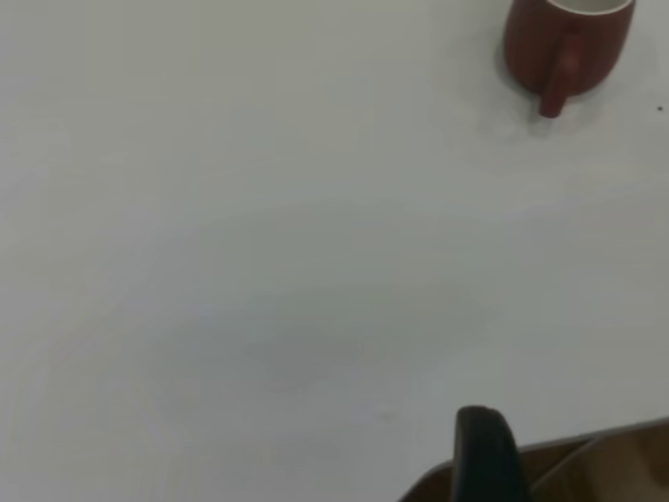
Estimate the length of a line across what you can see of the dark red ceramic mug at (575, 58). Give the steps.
True size ≈ 8.3 cm
Endpoints: (506, 58), (617, 58)
Size in pixels = 617 - 506 = 111 px
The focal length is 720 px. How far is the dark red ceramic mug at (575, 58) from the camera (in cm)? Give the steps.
Depth = focal length × true size / size in pixels = 720 × 8.3 / 111 = 53.8 cm
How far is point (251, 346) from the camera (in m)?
0.49
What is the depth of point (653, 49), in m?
0.60
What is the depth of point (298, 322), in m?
0.49
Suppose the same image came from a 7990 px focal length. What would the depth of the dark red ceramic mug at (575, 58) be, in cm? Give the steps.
Depth = focal length × true size / size in pixels = 7990 × 8.3 / 111 = 597.5 cm
